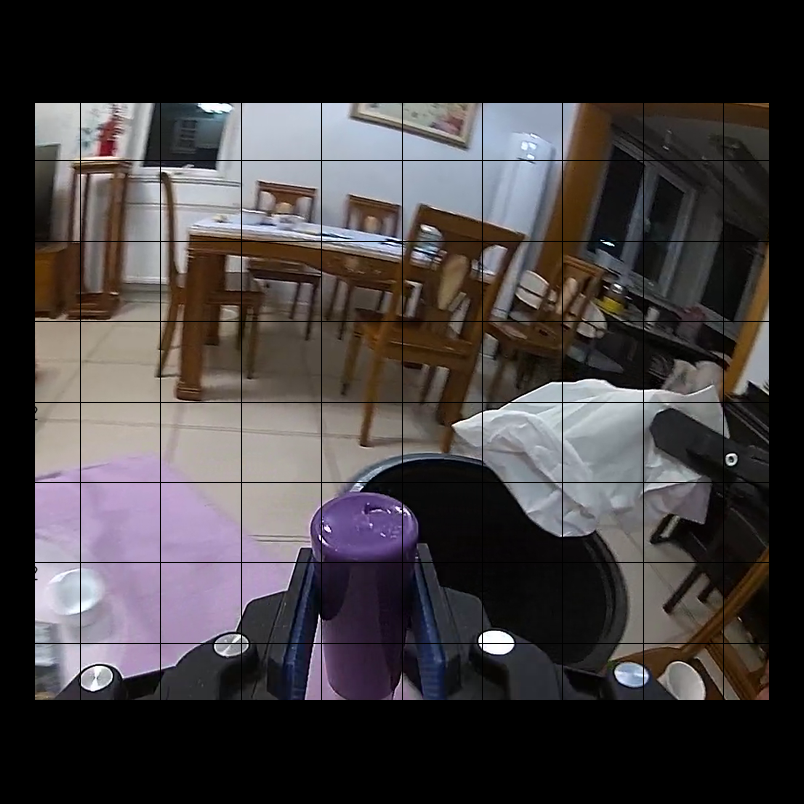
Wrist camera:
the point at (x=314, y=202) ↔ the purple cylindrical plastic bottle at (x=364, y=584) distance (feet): 11.1
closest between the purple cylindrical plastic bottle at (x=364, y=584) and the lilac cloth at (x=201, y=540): purple cylindrical plastic bottle
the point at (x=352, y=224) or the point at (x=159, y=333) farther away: point at (x=352, y=224)
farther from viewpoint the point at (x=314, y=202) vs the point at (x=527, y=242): point at (x=527, y=242)
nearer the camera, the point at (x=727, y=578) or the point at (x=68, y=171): point at (x=727, y=578)
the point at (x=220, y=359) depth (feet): 7.7
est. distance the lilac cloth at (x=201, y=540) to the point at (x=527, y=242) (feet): 12.4
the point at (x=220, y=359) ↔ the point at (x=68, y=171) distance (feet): 6.6
